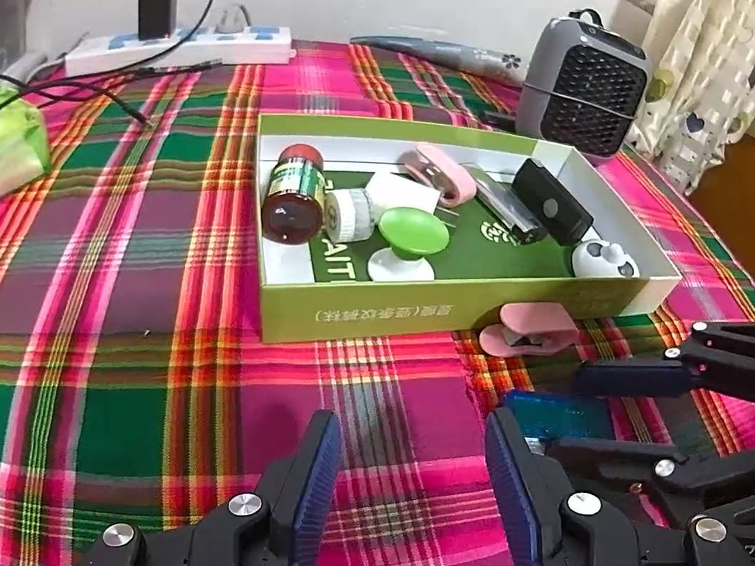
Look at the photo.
Q: would the brown bottle be more than 1 cm across
A: Yes.
